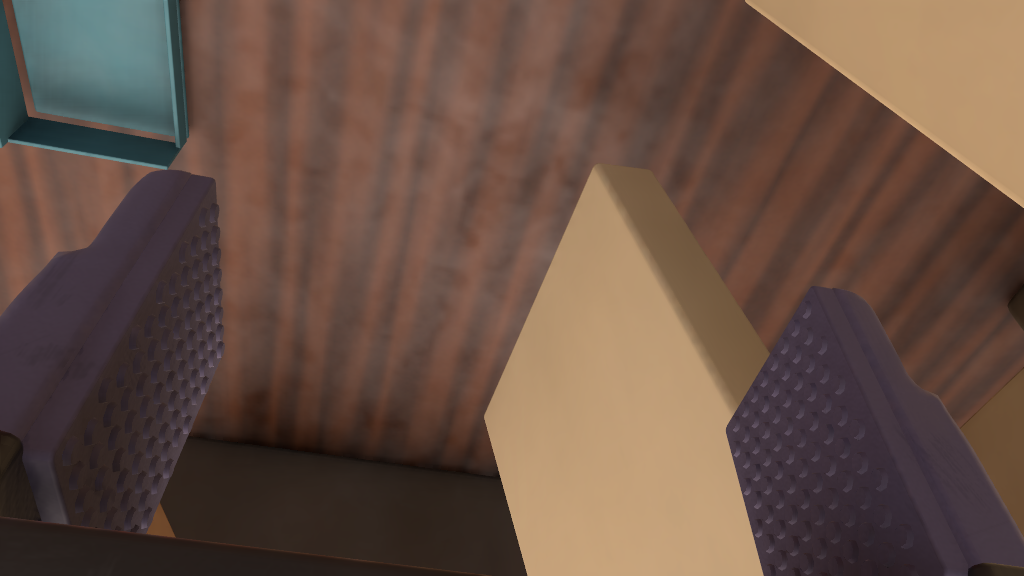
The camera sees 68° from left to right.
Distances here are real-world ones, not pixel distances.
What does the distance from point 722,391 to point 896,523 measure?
0.160 metres

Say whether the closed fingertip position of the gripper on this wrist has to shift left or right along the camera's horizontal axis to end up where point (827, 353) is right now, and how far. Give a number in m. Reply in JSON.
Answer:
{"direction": "right", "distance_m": 0.050}

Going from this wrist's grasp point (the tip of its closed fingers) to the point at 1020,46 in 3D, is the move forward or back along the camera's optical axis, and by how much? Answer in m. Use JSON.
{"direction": "forward", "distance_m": 0.063}

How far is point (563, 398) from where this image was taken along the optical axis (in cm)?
36.0

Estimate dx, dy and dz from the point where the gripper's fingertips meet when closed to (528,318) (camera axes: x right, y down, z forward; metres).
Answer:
(0.010, 0.011, 0.272)

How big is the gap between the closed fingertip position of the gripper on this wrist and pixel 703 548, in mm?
165

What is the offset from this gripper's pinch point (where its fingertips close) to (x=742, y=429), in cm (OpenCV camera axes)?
(4.3, 2.1, 0.8)

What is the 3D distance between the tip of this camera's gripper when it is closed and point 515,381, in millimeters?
287

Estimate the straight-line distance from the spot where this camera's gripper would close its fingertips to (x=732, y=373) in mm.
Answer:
152

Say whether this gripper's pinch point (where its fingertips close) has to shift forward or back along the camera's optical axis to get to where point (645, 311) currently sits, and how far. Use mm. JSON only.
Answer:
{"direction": "forward", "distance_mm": 168}

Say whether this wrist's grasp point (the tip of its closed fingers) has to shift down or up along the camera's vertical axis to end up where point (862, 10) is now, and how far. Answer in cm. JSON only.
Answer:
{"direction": "up", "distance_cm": 9.4}

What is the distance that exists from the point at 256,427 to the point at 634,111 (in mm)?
468

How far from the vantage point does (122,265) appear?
0.309 ft

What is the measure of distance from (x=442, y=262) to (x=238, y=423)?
11.24 inches

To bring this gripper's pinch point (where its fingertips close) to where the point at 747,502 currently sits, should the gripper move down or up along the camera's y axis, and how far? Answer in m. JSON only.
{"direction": "down", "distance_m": 0.033}

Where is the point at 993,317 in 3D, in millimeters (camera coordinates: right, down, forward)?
(400, 24, 632)

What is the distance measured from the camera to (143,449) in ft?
0.331

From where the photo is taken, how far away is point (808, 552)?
0.372 feet

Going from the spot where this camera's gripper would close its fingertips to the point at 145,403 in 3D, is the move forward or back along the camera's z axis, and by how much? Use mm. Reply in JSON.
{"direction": "back", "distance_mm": 34}

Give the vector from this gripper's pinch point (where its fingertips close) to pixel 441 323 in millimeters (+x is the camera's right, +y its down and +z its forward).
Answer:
(-58, 25, 512)
